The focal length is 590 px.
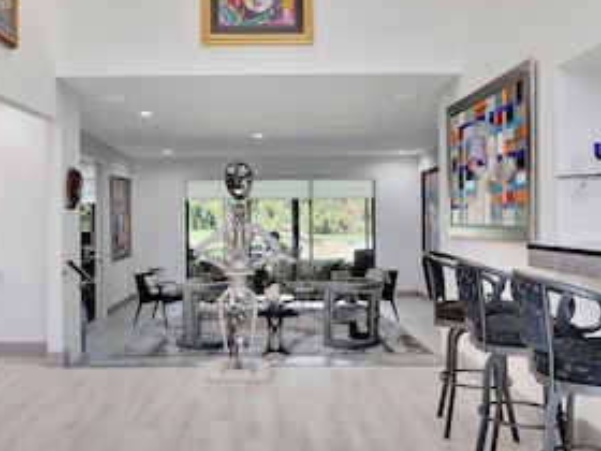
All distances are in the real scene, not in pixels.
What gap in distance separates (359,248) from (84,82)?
7.00m

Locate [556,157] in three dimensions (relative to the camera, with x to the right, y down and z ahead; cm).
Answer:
(145, -39, 347)

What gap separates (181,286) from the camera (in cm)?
624

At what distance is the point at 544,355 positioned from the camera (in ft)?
7.80

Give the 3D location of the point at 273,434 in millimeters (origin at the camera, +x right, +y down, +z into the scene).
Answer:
(-177, 1288, 3617)

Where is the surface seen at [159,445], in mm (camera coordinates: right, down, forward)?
(-838, 1296, 3415)

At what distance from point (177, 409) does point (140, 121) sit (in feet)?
13.4

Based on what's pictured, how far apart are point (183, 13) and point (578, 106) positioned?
3.20 metres

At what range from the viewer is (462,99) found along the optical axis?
16.3 feet

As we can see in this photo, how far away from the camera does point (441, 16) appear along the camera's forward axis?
16.8 ft

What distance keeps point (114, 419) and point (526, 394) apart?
2.88 m

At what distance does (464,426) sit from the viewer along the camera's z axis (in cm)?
380

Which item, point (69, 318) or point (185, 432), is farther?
point (69, 318)

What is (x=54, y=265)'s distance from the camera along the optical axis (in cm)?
517

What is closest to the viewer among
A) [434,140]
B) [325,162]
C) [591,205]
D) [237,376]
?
[591,205]

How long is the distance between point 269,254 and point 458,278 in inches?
87.7

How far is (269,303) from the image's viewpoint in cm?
586

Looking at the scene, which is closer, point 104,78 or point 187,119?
point 104,78

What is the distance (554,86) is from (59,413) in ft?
12.5

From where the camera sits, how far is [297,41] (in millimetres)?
5043

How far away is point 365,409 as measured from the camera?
4.14 m

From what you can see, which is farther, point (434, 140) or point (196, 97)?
point (434, 140)

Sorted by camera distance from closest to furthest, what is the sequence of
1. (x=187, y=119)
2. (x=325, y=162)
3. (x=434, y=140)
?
(x=187, y=119)
(x=434, y=140)
(x=325, y=162)
